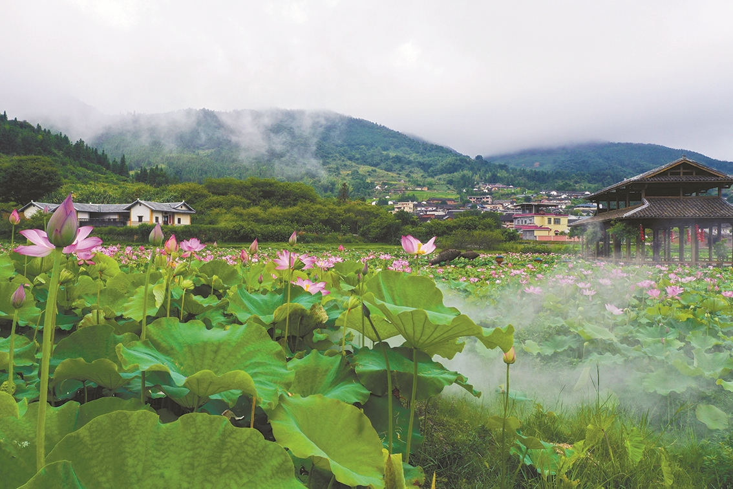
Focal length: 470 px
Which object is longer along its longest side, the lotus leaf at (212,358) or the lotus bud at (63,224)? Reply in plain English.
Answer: The lotus leaf is physically larger.
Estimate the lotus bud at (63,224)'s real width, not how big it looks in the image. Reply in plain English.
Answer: Roughly 6.0 centimeters.
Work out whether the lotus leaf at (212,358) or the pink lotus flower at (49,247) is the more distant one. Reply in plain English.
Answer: That would be the lotus leaf.
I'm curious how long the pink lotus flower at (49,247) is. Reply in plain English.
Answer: I'd guess 19.0 centimeters.
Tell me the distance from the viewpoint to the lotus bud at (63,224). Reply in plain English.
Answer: 92.2 centimeters, roughly.
